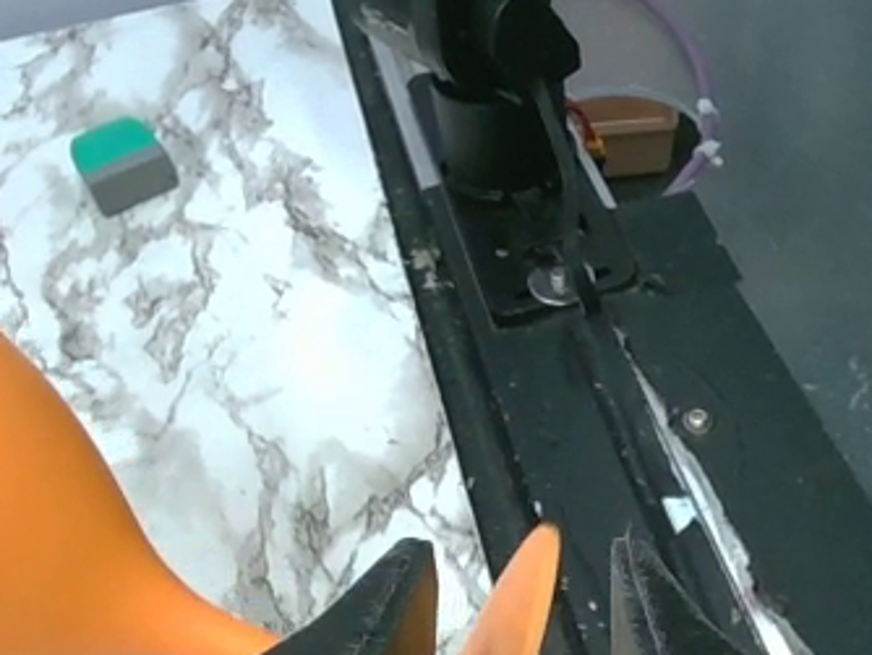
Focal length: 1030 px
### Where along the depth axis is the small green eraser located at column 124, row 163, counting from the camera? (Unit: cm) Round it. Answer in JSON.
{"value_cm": 52}

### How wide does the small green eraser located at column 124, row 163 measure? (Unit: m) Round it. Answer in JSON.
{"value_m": 0.04}

